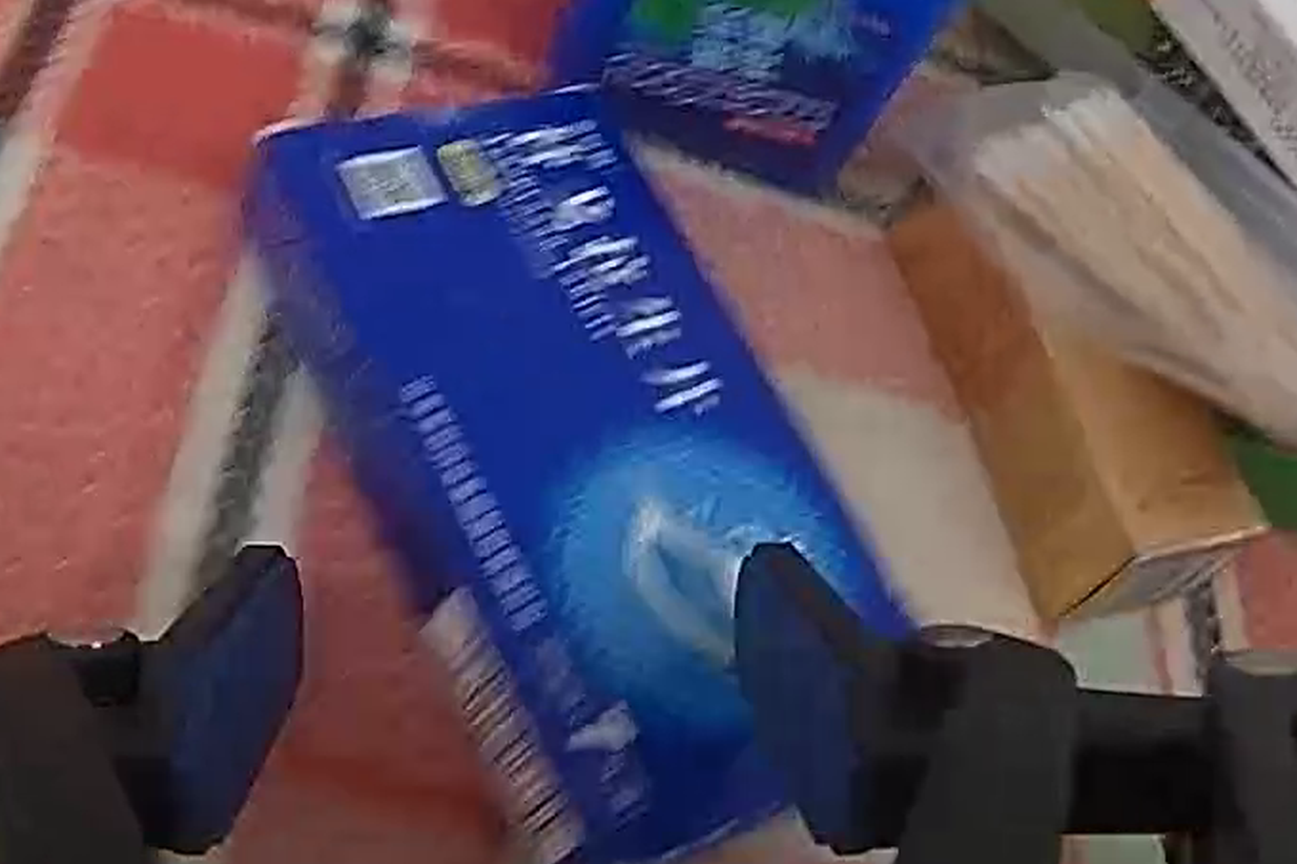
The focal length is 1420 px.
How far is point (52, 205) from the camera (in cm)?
19.4
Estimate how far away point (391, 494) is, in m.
0.170
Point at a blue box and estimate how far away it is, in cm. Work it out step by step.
Position in the image: (555, 416)
Edges: (393, 541), (756, 364)
Size in pixels = √((756 - 393)² + (541 - 364)²) = 404 px
True size ≈ 5.2 cm
Depth = focal length × true size / size in pixels = 1420 × 5.2 / 404 = 18.3 cm
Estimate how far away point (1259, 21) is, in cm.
21.5
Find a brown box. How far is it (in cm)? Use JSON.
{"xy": [1128, 502], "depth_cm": 18.8}
